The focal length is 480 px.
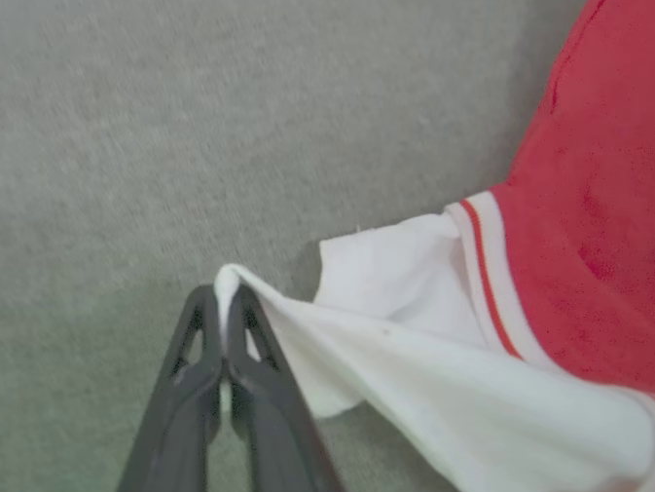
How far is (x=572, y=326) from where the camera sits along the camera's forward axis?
187 millimetres

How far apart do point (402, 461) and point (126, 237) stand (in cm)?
11.9

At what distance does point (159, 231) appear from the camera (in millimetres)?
168

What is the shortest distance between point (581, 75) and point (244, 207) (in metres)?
0.171

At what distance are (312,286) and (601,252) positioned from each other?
11.7cm

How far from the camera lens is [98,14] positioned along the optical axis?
0.688 feet

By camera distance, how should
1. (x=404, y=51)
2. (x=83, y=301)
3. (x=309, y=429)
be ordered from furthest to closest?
1. (x=404, y=51)
2. (x=83, y=301)
3. (x=309, y=429)

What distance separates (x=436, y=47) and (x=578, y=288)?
0.128 metres

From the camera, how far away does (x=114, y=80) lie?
19.3cm

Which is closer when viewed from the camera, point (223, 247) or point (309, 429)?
point (309, 429)

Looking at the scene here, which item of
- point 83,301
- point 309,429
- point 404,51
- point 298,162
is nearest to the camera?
point 309,429

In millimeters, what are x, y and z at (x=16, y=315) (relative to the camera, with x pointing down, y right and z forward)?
(24, -103, 143)

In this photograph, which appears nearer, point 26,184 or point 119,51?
point 26,184

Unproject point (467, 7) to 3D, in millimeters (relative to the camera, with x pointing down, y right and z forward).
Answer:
(-126, 73, 266)

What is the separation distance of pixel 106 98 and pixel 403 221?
5.18 inches

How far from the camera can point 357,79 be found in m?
0.222

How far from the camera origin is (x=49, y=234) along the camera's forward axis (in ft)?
0.514

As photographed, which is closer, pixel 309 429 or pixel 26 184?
pixel 309 429

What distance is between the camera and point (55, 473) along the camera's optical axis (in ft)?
0.426

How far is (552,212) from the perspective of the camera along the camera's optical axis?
0.209m

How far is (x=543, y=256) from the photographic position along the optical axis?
0.645ft

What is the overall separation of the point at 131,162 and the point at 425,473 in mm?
150

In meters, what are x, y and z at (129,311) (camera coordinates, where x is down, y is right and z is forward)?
(0.023, -0.066, 0.153)
